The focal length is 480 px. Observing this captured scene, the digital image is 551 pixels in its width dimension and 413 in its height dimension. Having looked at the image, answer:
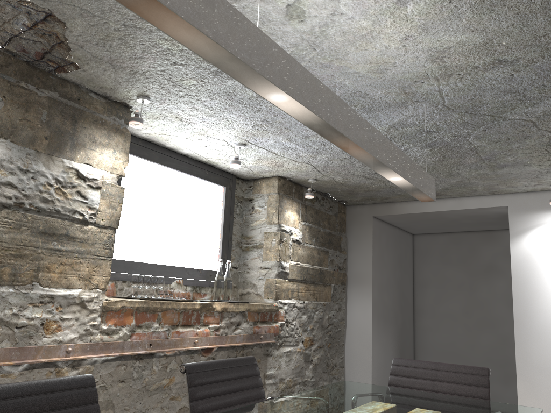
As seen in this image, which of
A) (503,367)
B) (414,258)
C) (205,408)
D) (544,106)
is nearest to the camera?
(205,408)

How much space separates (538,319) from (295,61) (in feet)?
12.3

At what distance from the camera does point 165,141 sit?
3311 millimetres

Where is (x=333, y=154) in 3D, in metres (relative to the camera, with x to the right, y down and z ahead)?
(0.42, -0.37, 3.43)

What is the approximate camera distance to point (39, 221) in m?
2.24

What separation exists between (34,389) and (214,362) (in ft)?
2.62

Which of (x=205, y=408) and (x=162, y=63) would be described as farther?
(x=162, y=63)

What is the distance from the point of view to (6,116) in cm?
215

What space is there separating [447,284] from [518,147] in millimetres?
3024

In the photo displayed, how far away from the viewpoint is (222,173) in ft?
13.1

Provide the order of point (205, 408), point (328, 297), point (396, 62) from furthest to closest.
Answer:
point (328, 297) → point (396, 62) → point (205, 408)

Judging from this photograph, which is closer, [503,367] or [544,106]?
[544,106]

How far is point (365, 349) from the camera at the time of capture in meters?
4.79

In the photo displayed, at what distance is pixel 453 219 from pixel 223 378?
373 centimetres

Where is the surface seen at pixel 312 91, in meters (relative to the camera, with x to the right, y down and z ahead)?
(0.10, -0.33, 1.35)

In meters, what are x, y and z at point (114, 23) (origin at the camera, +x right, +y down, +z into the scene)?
(-0.64, -0.73, 1.89)

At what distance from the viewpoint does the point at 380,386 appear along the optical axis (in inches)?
92.1

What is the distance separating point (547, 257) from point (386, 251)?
1.63m

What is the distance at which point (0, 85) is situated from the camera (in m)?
2.14

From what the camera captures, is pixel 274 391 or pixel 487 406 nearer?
pixel 487 406

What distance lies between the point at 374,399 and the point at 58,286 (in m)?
1.55

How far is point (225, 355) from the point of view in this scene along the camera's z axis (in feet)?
10.8

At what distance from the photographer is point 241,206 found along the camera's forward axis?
4.19 m
